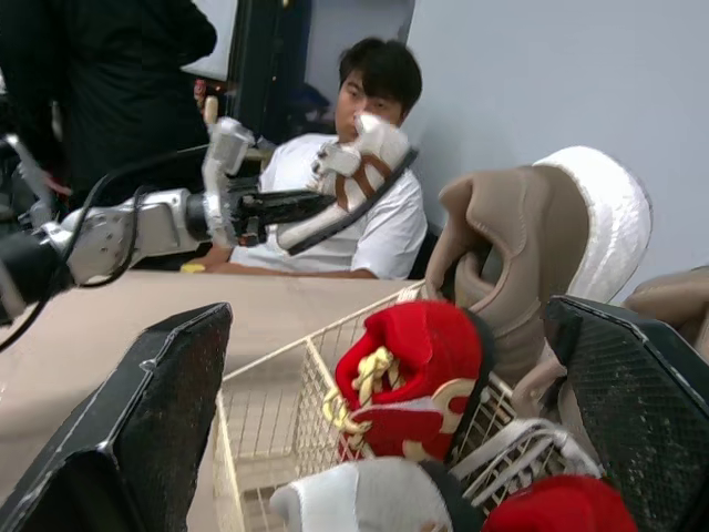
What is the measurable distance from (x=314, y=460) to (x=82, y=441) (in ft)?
0.99

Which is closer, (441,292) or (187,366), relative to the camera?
(187,366)

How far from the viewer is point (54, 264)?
344 millimetres

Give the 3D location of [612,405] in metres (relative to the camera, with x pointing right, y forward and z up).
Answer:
(0.048, 0.079, -0.024)

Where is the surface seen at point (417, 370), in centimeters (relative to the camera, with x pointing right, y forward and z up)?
(3.3, 21.6, -4.9)

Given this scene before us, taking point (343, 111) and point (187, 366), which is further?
point (343, 111)

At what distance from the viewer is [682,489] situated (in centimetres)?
6.2

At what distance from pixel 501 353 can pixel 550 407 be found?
49mm

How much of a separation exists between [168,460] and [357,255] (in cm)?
91.6

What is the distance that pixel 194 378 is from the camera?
0.08 metres

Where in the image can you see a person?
(366, 223)

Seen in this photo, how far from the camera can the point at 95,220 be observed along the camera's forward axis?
0.36 meters

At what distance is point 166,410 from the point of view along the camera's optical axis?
0.222ft

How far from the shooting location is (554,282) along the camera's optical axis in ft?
0.81

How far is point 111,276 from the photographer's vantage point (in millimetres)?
386

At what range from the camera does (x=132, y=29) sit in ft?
2.84

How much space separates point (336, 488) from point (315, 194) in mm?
311

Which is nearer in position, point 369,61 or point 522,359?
point 522,359
